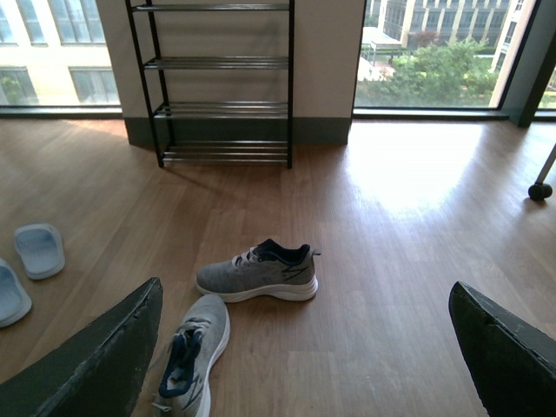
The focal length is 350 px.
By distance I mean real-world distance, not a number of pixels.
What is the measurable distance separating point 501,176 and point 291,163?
0.78 m

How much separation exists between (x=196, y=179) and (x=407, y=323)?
0.85 m

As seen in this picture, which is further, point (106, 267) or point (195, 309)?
point (106, 267)

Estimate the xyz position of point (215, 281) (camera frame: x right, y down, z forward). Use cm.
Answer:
(-13.3, 14.8, 74.1)

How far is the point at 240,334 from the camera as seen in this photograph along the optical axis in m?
0.68

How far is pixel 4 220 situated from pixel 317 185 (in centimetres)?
97.2

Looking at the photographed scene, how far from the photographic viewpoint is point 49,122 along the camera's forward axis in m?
1.76

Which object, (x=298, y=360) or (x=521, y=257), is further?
(x=521, y=257)

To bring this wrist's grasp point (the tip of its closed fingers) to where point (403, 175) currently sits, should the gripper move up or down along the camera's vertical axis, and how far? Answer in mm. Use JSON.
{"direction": "up", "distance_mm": 157}

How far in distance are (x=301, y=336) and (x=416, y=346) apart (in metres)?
0.22

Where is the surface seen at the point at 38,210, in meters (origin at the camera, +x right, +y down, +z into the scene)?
(-0.742, -0.006, 1.062)

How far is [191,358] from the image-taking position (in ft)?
1.77

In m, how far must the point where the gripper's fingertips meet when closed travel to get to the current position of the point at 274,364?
0.59

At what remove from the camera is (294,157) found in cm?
139.8

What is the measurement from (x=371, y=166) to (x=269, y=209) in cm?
50.6

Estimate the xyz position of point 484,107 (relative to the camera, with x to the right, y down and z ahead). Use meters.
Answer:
(1.102, -0.564, 1.834)

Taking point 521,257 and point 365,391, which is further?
point 521,257

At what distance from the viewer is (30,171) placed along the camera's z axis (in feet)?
4.23

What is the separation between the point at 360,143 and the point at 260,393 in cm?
120.0

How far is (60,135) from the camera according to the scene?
5.275 ft

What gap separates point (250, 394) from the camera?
583mm

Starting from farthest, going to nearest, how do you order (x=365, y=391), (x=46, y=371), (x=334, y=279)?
(x=334, y=279)
(x=365, y=391)
(x=46, y=371)

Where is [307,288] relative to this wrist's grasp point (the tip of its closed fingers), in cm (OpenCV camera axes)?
(5.3, 13.9, 63.5)

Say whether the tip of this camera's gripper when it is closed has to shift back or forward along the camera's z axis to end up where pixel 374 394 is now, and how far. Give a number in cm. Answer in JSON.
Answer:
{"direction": "forward", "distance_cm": 48.2}

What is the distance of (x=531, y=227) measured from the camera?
3.249ft

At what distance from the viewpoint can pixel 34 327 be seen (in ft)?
2.27

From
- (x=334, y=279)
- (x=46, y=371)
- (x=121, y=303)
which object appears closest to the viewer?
(x=46, y=371)
